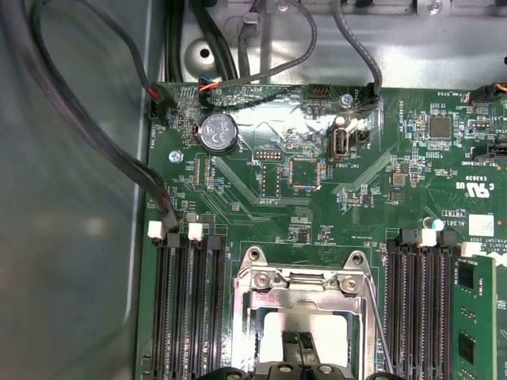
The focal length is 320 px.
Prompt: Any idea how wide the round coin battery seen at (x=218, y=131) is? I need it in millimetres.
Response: 21 millimetres

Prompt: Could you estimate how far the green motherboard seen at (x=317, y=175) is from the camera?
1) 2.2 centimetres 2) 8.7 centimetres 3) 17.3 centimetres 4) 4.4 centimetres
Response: 3) 17.3 centimetres

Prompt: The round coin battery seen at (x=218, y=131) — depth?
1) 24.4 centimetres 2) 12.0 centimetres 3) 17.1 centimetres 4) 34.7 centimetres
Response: 3) 17.1 centimetres

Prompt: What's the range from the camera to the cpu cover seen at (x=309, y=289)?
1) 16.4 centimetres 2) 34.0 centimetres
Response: 1) 16.4 centimetres

